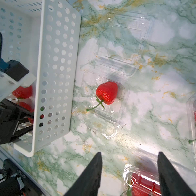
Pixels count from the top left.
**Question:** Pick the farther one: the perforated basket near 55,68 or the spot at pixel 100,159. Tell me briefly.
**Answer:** Looks like the perforated basket near 55,68.

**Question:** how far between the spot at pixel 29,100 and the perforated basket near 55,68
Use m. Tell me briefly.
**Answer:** Somewhere around 0.199 m.

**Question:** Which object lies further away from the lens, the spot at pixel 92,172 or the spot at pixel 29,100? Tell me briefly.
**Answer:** Looks like the spot at pixel 29,100.

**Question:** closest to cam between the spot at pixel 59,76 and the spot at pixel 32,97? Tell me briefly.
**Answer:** Going with the spot at pixel 59,76.

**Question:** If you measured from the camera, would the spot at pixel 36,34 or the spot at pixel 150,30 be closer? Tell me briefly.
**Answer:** The spot at pixel 150,30, I think.

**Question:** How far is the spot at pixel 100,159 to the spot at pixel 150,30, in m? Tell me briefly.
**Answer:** My estimate is 0.200 m.

